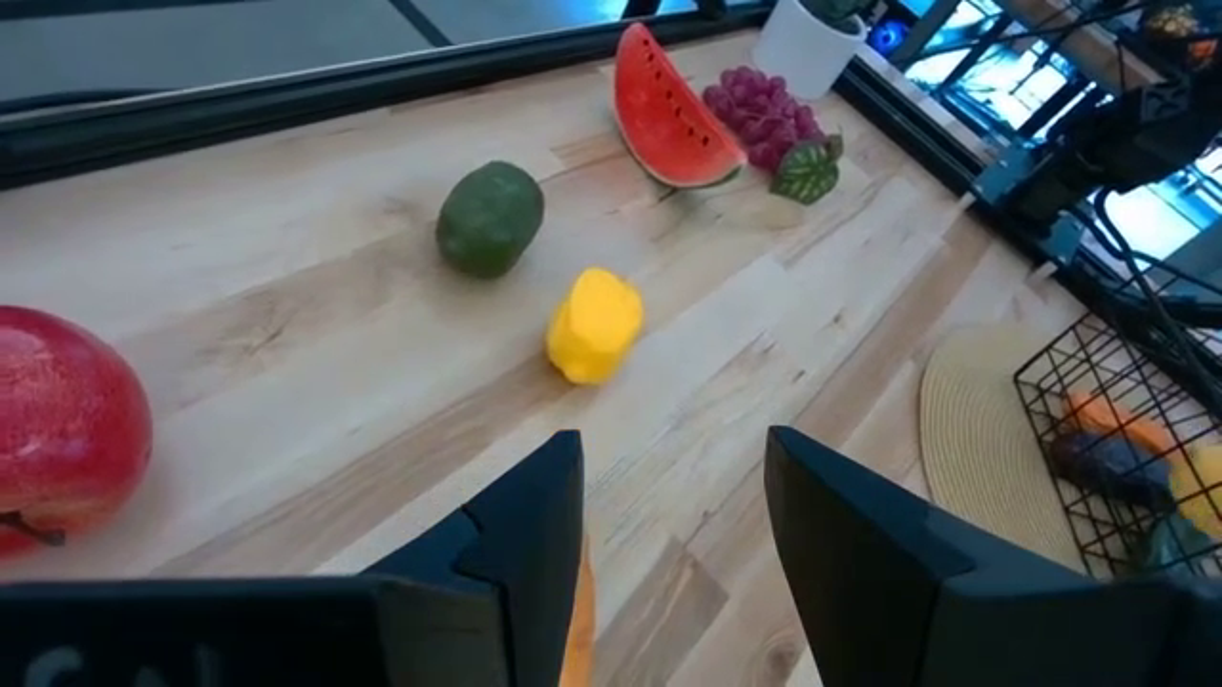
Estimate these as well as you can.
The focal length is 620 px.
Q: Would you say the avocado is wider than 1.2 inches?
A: Yes
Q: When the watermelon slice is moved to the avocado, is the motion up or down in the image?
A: down
